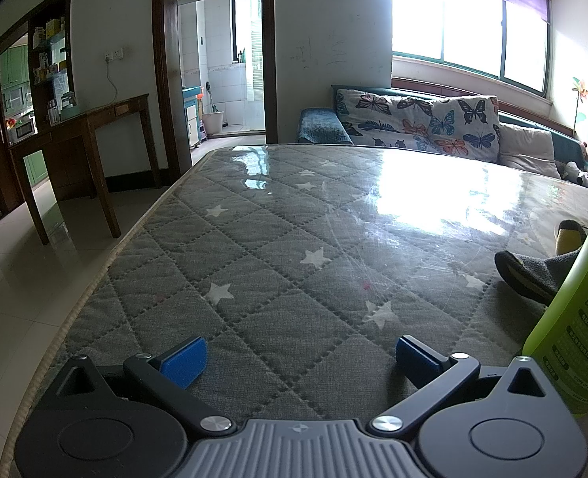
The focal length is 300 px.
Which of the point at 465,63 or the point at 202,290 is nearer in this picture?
the point at 202,290

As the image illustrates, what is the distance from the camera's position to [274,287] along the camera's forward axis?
0.663ft

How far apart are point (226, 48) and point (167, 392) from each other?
179.70 inches

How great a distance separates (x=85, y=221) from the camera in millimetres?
1951

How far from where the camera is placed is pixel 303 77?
5.960ft

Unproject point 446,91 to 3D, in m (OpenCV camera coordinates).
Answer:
(1.229, -1.255, 2.009)

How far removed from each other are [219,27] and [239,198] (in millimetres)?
4440

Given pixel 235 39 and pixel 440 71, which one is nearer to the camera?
pixel 440 71

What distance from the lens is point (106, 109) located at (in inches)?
54.69

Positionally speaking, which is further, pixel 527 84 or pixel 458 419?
pixel 527 84

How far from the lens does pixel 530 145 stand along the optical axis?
162.0 cm

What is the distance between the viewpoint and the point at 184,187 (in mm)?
371

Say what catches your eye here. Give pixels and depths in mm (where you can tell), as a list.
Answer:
- upright green bottle [577, 329]
- tabletop [260, 242]: 250 mm

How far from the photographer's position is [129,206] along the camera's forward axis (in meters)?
2.02

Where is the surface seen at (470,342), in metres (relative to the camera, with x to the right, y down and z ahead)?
(0.108, 0.061, 0.151)

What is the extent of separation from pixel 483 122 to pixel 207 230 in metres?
2.07

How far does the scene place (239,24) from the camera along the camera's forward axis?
3341mm

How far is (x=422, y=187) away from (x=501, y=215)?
0.11 metres
